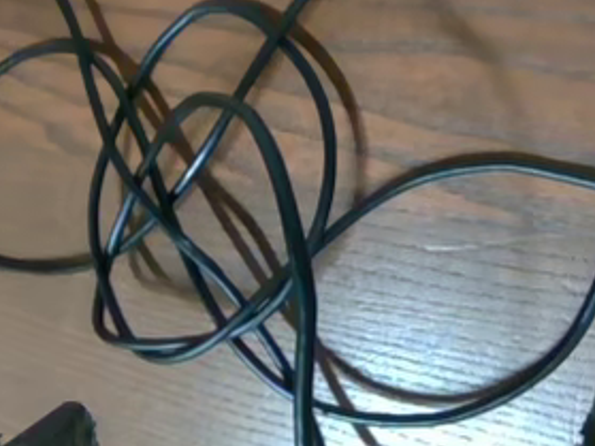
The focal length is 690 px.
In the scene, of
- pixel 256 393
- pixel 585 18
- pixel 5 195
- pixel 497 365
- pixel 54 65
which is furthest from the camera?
pixel 5 195

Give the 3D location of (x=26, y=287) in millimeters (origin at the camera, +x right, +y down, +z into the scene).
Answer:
(-126, 30, 328)

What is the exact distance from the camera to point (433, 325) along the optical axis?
0.785 feet

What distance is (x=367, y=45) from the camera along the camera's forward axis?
24.1 cm

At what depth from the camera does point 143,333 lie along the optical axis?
0.30m

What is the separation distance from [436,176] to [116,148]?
0.14 m

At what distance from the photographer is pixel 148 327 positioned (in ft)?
0.97

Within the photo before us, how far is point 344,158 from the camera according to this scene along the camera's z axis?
24.9 centimetres

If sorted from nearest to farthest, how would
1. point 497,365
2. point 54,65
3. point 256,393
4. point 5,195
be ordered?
1. point 497,365
2. point 256,393
3. point 54,65
4. point 5,195

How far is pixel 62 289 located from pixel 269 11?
6.17 inches

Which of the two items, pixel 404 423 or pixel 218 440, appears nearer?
pixel 404 423

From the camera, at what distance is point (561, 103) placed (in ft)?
0.70

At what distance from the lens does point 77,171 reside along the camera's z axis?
12.08 inches

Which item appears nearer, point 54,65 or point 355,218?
point 355,218

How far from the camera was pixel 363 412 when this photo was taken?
0.811ft

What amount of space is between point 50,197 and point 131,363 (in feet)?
0.28

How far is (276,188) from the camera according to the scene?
24.4 centimetres

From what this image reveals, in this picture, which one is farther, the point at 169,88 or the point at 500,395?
the point at 169,88

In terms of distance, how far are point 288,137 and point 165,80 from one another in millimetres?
61

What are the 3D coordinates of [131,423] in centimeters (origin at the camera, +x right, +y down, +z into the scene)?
(-7.3, 8.8, 30.7)

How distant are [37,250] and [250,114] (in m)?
0.13

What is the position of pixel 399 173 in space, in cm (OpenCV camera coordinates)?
(3.6, -1.7, 24.0)

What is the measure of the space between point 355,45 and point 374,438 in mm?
142
